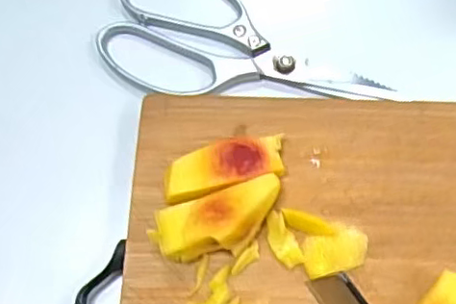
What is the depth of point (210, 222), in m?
0.326
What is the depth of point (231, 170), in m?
0.338
